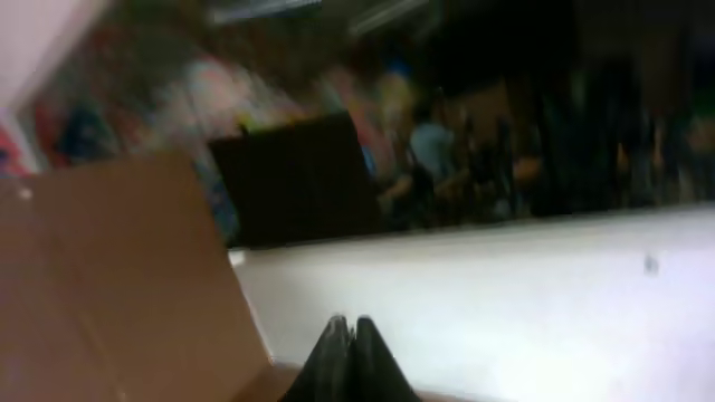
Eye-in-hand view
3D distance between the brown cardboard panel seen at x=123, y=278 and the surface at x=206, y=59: 2.23 m
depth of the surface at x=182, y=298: 1.00 m
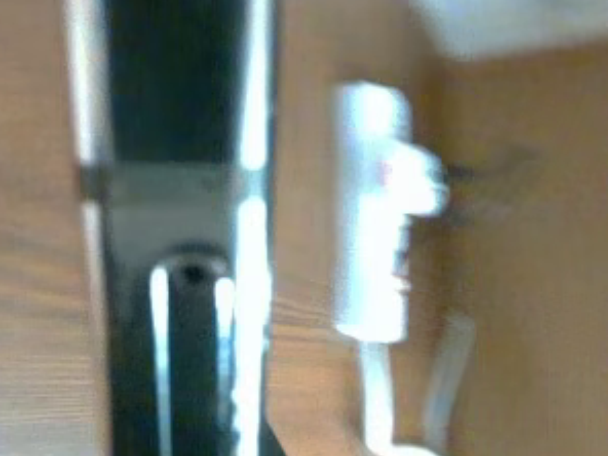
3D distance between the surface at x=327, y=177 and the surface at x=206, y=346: 0.45 m
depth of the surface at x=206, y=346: 0.05 m
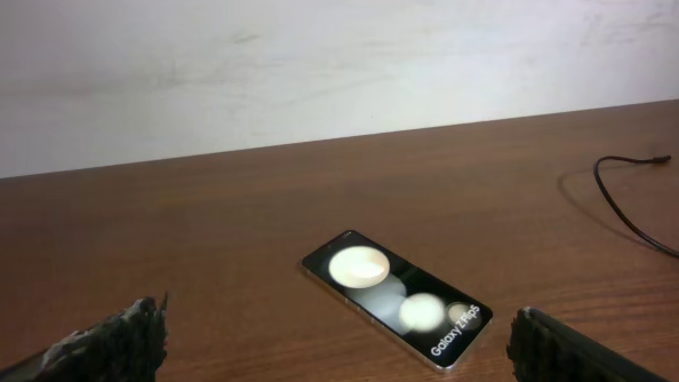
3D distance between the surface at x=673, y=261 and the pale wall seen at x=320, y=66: 0.48 m
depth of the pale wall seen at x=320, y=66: 0.57 m
